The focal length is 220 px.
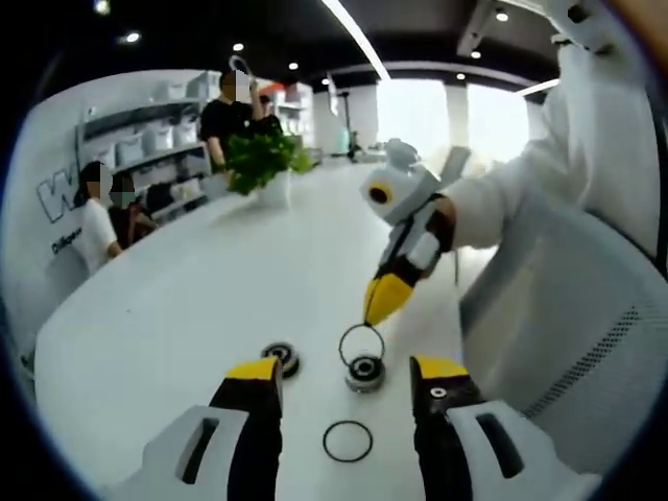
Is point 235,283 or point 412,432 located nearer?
point 412,432

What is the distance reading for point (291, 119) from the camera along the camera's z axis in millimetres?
3418

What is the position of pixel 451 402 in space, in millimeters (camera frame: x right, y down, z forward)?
(41, 54, 61)

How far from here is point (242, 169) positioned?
26.90 inches

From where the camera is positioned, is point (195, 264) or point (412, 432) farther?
point (195, 264)

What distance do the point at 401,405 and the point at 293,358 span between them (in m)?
0.120

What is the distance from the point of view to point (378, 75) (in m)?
3.867

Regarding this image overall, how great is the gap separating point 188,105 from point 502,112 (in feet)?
18.647

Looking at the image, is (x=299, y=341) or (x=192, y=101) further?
(x=192, y=101)

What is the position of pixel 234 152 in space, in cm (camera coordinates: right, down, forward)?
(-38.3, -37.0, 67.2)

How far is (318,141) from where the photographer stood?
4774 millimetres

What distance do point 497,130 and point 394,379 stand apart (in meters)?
5.526

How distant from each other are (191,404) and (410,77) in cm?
576.5

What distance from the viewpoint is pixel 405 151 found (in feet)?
0.677

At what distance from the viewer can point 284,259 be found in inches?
17.21

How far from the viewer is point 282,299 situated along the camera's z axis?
0.330 metres

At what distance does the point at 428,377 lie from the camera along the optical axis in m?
0.080
